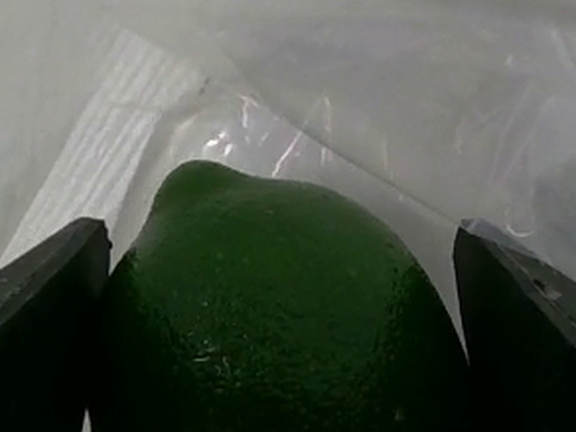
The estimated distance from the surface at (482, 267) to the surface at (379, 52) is 0.06 m.
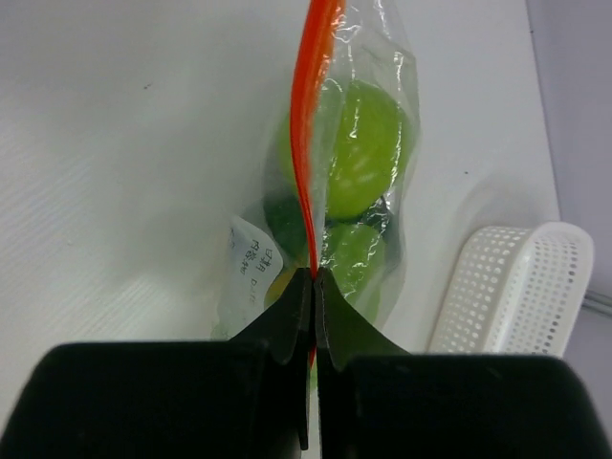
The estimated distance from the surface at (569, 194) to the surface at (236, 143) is 0.60 m.
